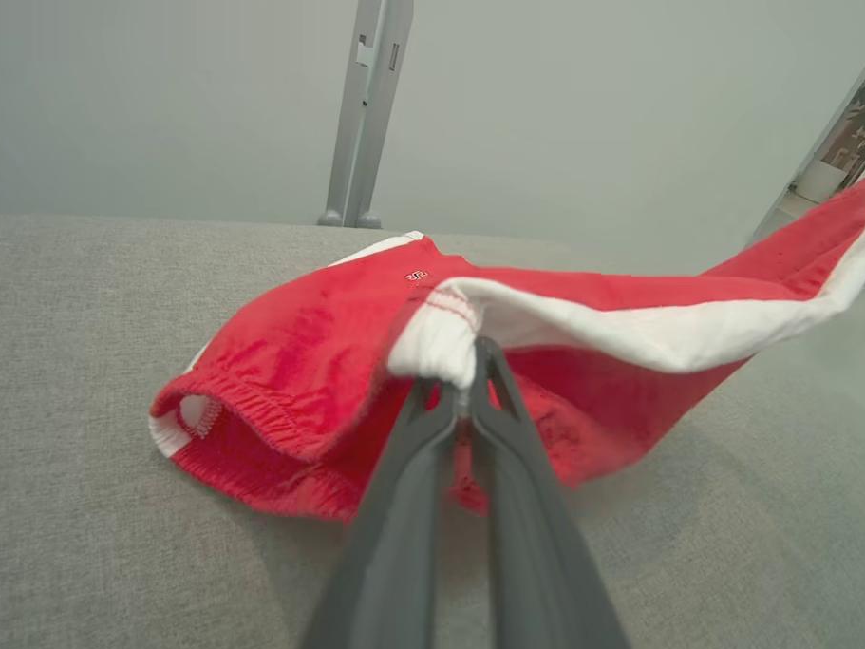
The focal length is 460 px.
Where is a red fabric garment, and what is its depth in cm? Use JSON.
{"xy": [624, 343], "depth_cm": 12.7}
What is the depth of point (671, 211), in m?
1.161
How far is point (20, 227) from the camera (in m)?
0.317
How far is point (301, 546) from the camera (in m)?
0.195
